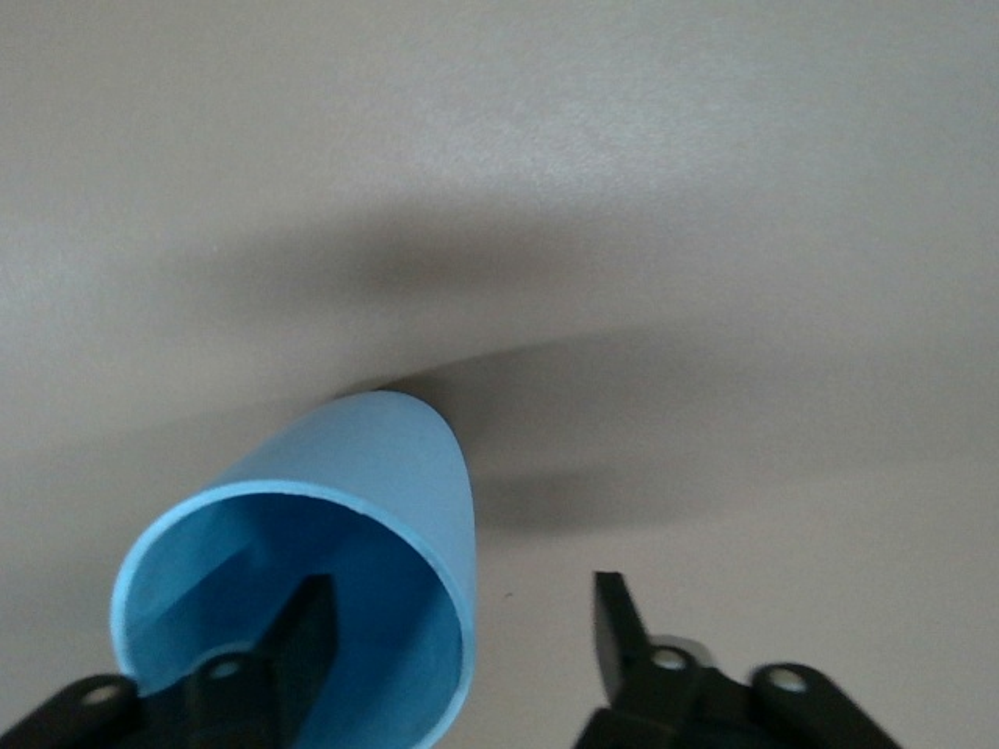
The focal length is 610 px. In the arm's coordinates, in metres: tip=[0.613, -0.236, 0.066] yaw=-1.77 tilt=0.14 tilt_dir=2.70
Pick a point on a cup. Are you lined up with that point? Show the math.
Cup: at (336, 532)
Where the gripper would land: (463, 596)
Gap right in the picture ≈ -0.053 m
Gap up in the picture ≈ -0.013 m, after correcting for the viewing angle (in raw pixels, the point is above the landing spot)
Picture right, in the arm's axes = (cos(yaw), sin(yaw)) = (cos(-1.77), sin(-1.77)) = (-0.198, -0.980)
Picture up, in the arm's axes = (-sin(yaw), cos(yaw)) = (0.980, -0.198)
Move = gap right × picture right + gap up × picture up = -0.053 × (-0.198, -0.980) + (-0.013) × (0.980, -0.198) = (-0.002, 0.055) m
New position = tip + move = (0.613, -0.236) + (-0.002, 0.055) = (0.611, -0.181) m
Length of the move = √((-0.002)² + 0.055²) = 0.055 m
Lined up (within 0.02 m)? 0.055 ≥ 0.02, so no
